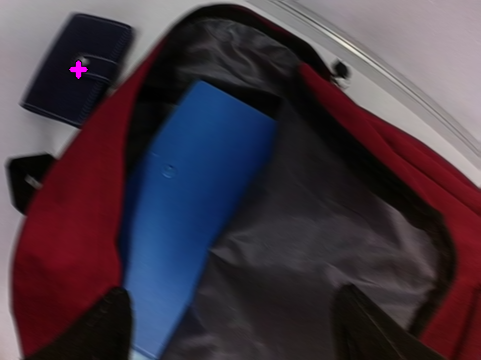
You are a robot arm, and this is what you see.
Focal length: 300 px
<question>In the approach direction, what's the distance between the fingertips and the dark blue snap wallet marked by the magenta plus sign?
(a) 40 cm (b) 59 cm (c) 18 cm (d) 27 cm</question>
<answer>c</answer>
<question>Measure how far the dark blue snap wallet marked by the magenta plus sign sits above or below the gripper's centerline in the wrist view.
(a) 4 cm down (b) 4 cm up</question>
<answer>b</answer>
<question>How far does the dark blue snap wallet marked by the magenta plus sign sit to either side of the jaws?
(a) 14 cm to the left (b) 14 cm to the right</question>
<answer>a</answer>
